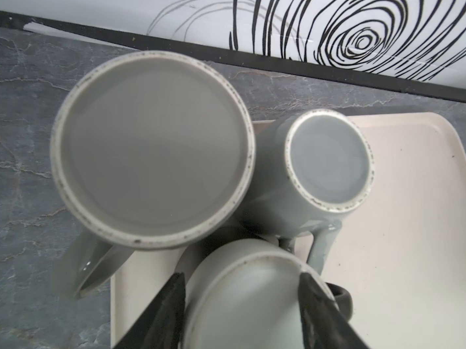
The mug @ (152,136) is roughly sixty-nine millimetres across.
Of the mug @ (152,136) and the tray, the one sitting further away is the tray.
